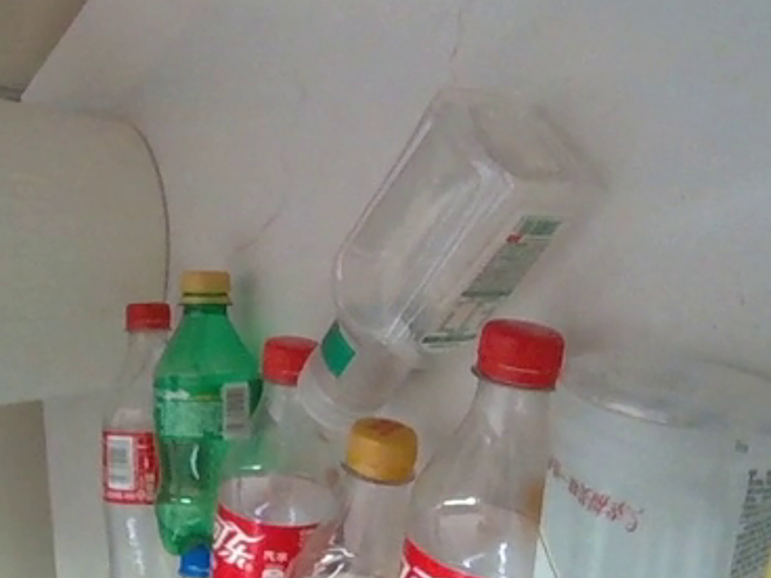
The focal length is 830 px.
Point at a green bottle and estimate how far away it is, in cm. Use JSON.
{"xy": [206, 384], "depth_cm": 46.1}
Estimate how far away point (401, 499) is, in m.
0.346
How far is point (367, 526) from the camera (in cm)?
34.7
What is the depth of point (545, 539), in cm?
25.1
